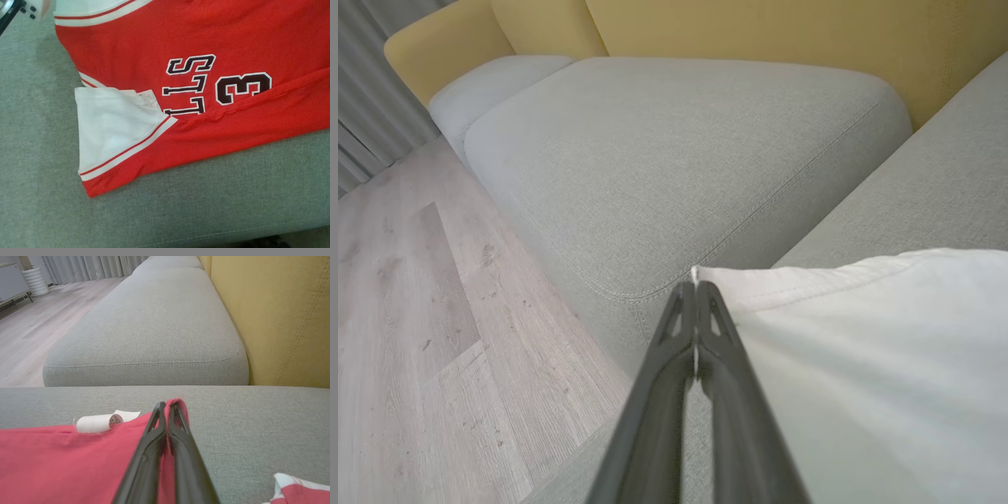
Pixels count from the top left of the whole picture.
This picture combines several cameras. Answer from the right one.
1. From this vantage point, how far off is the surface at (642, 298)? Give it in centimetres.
36.3 centimetres
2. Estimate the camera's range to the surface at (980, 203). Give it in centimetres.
24.0 centimetres
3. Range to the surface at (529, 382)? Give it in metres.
0.760 metres
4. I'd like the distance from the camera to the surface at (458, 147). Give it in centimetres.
131.4 centimetres
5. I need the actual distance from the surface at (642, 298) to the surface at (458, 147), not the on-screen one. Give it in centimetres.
129.8 centimetres
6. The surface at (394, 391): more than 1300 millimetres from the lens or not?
No
